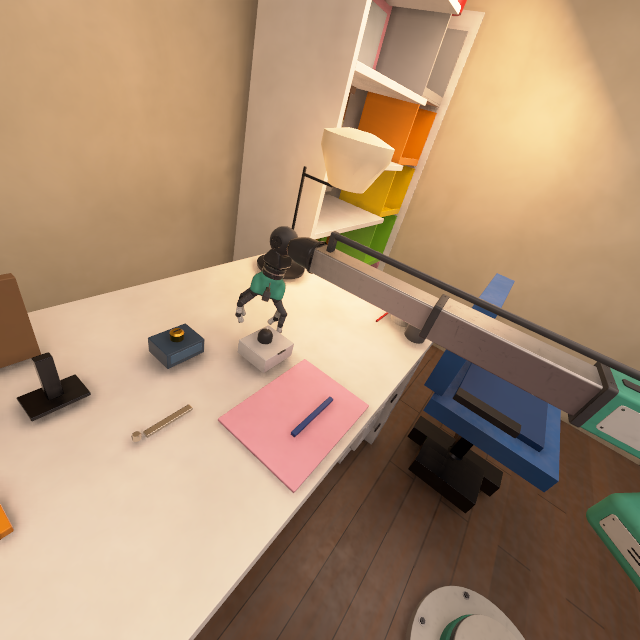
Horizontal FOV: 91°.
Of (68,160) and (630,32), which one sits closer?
(68,160)

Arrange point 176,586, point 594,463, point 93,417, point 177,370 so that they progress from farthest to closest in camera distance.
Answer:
point 594,463 > point 177,370 > point 93,417 > point 176,586

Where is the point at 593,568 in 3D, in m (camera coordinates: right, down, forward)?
(1.233, 1.120, 1.409)

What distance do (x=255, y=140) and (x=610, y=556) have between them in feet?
8.510

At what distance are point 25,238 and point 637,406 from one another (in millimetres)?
1736

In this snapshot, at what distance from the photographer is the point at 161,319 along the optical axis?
88.4 cm

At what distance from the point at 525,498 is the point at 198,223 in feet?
7.337

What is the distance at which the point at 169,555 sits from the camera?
46.9 cm

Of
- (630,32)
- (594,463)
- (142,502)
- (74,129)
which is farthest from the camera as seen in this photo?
(594,463)

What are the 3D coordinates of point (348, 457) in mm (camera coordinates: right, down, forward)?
(142, 686, 1561)

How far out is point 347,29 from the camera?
43.38 inches

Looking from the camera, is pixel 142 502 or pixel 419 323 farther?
pixel 419 323

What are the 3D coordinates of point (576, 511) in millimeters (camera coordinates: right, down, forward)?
(1338, 999, 1631)

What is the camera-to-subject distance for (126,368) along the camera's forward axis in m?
0.721

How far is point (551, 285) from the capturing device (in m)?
1.981

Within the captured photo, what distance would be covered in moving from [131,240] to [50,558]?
130.7cm

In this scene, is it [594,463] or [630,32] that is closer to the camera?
[630,32]

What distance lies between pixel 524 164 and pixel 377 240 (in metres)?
1.052

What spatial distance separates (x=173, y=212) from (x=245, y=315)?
0.873 meters

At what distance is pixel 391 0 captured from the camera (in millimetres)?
1600

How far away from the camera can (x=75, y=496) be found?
500 millimetres

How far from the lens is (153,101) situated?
4.003 feet

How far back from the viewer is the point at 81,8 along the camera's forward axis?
94.9cm
